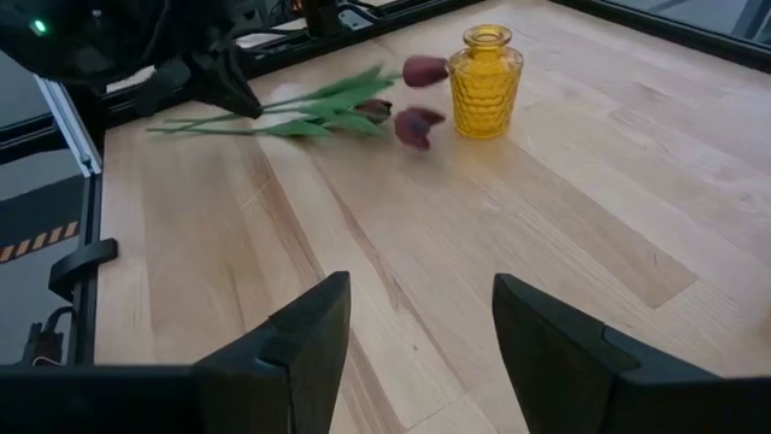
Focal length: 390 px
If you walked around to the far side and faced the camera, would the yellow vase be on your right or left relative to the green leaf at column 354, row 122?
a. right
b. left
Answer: b
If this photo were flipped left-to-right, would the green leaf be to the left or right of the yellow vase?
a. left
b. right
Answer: b
